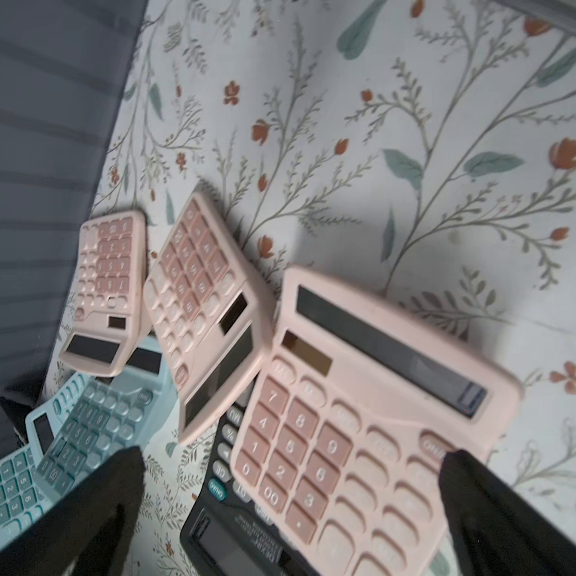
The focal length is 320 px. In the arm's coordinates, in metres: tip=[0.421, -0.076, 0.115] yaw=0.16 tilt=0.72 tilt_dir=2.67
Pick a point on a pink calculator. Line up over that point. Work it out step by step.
Pink calculator: pixel (374, 394)
Spot straight below the gripper: (387, 386)
Gap right in the picture: about -0.007 m
Gap up in the picture: about -0.006 m
Picture right, in the arm's axes = (cos(yaw), sin(yaw)) = (cos(0.16), sin(0.16)) = (0.987, 0.159)
Picture up, in the arm's axes = (-sin(yaw), cos(yaw)) = (-0.159, 0.987)
Move = gap right * picture right + gap up * picture up = -0.007 * (0.987, 0.159) + (-0.006) * (-0.159, 0.987) = (-0.006, -0.007) m
Target = tip + move = (0.421, -0.076) + (-0.006, -0.007) = (0.415, -0.083) m
Length of the move = sqrt((-0.006)^2 + (-0.007)^2) = 0.009 m
Lined up to begin with (within 0.02 m)? 0.009 < 0.02, so yes
